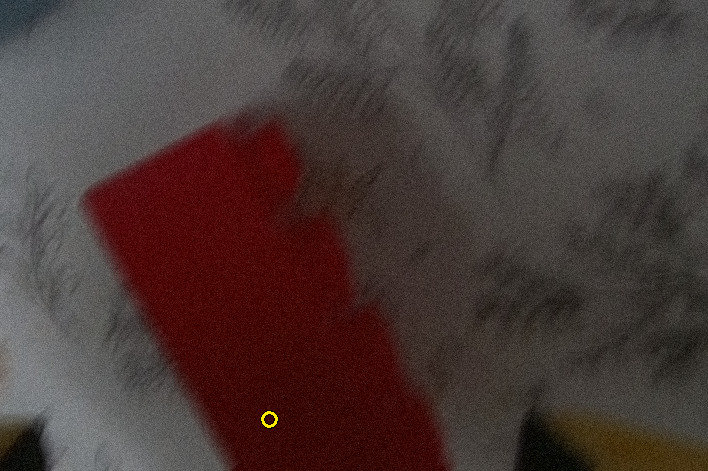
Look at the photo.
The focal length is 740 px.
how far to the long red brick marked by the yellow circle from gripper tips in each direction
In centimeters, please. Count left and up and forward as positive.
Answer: +0.2, +0.5, +0.1
